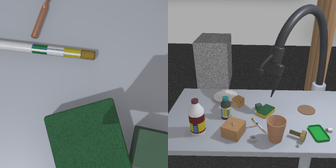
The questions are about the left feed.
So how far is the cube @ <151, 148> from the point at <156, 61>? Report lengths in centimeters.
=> 8.4
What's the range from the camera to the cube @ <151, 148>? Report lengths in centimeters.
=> 20.2
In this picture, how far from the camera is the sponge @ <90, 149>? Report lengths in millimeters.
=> 211
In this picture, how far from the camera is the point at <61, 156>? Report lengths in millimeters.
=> 212
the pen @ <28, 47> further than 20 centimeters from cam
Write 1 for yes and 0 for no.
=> 1
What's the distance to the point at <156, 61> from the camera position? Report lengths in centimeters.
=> 23.6
